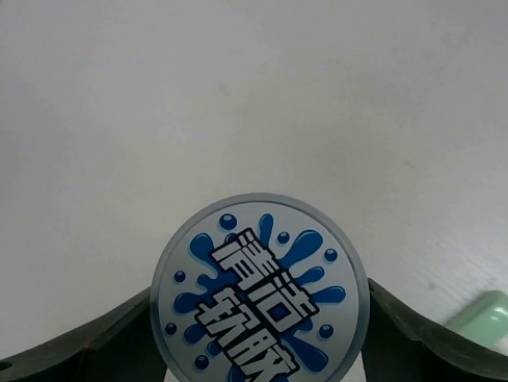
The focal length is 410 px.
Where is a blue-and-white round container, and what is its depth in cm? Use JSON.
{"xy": [259, 297], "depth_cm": 11.3}
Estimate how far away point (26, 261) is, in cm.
32.4
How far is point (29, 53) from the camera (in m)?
0.377
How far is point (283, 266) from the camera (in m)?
0.114
